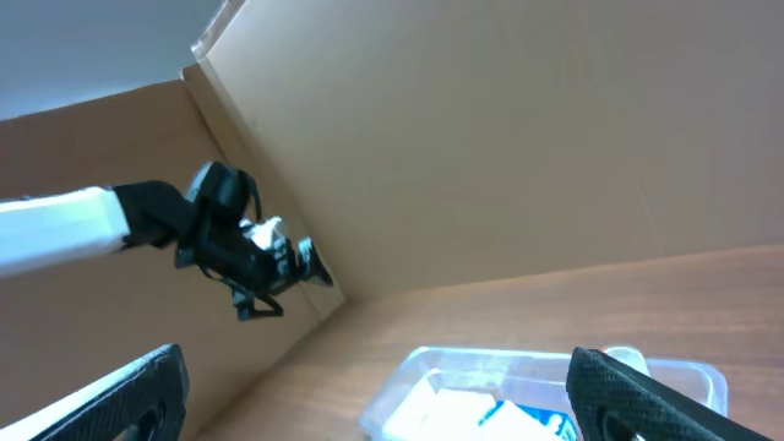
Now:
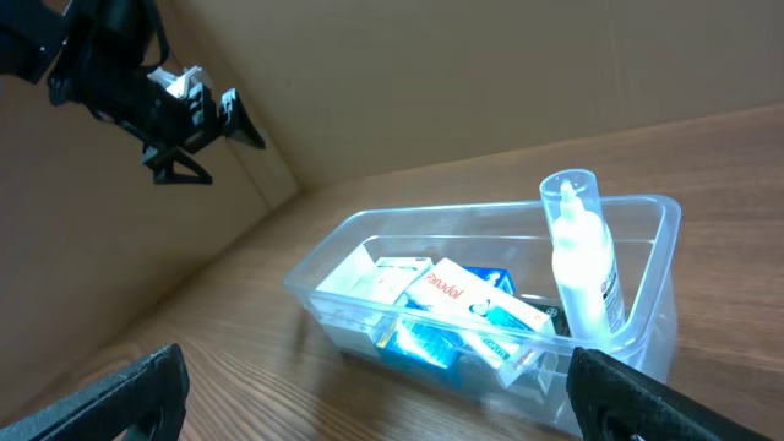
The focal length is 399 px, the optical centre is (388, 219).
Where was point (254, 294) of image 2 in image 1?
[314, 417]
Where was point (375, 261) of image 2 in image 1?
[437, 393]
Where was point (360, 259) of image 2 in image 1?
[424, 392]
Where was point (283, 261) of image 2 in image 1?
[339, 381]
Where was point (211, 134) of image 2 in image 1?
[291, 279]
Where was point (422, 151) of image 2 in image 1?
[466, 269]
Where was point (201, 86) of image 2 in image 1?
[284, 238]
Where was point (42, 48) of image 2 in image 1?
[177, 229]
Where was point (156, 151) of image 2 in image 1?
[244, 296]
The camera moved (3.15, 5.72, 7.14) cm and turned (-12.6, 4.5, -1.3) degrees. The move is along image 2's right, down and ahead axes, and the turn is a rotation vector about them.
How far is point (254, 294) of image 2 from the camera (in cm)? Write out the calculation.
In image 1: (314, 417)
Lens distortion: small
With the camera's turn undone = (314, 417) rotated by (12.6, -4.5, 1.3) degrees = (285, 317)
Shift in x = 285 - 254 = 31 px
Pixels from centre = 285 - 388 = -103 px
Depth = (focal length * move right - pixels from centre * move ahead) / shift = (399 * 3.15 - (-103) * 7.14) / 31 = (1256.85 - (-735.42)) / 31 = 1992.27 / 31 = 64.3 cm
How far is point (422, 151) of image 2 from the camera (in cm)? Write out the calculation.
In image 1: (466, 269)
Lens distortion: small
With the camera's turn undone = (466, 269) rotated by (12.6, -4.5, 1.3) degrees = (433, 182)
Shift in y = 182 - 151 = 31 px
Pixels from centre = 182 - 219 = -37 px
Depth = (focal length * move down - pixels from centre * move ahead) / shift = (399 * 5.72 - (-37) * 7.14) / 31 = (2282.28 - (-264.18)) / 31 = 2546.46 / 31 = 82.1 cm
